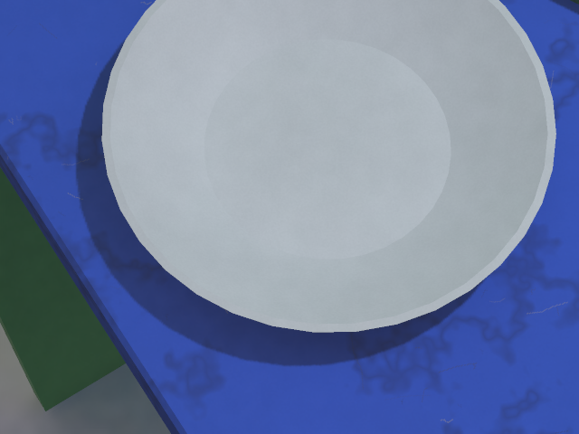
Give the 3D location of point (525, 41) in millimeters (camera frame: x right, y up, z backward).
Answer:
(86, 65, -568)

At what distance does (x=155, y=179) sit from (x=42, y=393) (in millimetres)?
772

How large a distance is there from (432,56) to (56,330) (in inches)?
26.65

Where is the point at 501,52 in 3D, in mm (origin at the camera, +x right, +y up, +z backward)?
(78, 61, -572)

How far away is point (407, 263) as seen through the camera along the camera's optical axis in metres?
0.548

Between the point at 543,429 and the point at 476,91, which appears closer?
the point at 543,429

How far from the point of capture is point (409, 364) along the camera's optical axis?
1.780 ft

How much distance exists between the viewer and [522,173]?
0.551 meters

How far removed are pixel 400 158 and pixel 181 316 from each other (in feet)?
0.327

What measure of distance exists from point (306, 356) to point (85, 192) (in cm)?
10.3

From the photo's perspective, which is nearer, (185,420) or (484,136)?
(185,420)

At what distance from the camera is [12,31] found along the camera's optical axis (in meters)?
0.599

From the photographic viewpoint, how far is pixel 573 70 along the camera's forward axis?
591mm

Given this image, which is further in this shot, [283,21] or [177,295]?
[283,21]

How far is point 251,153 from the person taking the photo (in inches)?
22.53

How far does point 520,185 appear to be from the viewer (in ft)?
1.800

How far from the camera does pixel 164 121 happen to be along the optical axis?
0.569 meters
